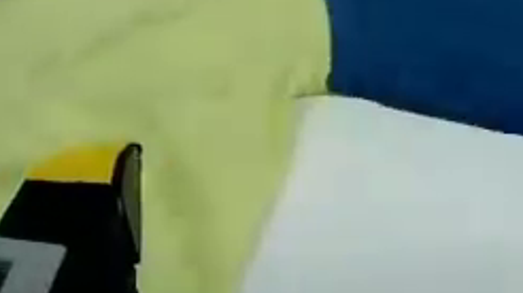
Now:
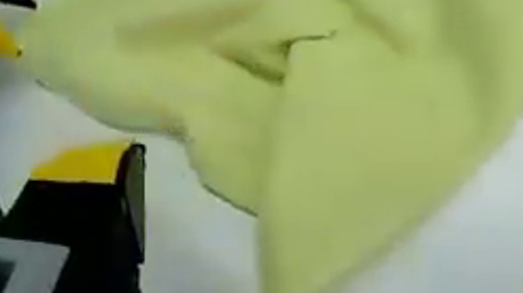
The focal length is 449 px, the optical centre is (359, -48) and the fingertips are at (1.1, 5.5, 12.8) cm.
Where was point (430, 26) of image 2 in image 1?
[163, 183]
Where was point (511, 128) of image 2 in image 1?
out of view
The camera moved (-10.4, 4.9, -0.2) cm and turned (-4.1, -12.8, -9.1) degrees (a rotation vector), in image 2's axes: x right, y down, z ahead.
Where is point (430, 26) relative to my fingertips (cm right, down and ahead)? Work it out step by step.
Same point in image 1: (163, 183)
Lens distortion: too large to triangulate
Depth by eye ≈ 21.2 cm
Right of the camera = (x - centre x) × depth / focal length = (430 - 359) × 21.2 / 449 = 3.4 cm
Down from the camera = (y - centre y) × depth / focal length = (26 - (-48)) × 21.2 / 449 = 3.5 cm
From the fingertips = (right, down, depth) - fingertips = (3.4, 3.5, 21.2) - (1.1, 5.5, 12.8) = (2.3, -2.0, 8.4) cm
Between the fingers? no
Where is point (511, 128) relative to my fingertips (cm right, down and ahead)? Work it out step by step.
Same point in image 1: out of view, so can't triangulate
Depth by eye ≈ 16.6 cm
Right of the camera ≈ 6.2 cm
Down from the camera ≈ 7.2 cm
From the fingertips = (right, down, depth) - fingertips = (6.2, 7.2, 16.6) - (1.1, 5.5, 12.8) = (5.1, 1.7, 3.8) cm
Between the fingers? no
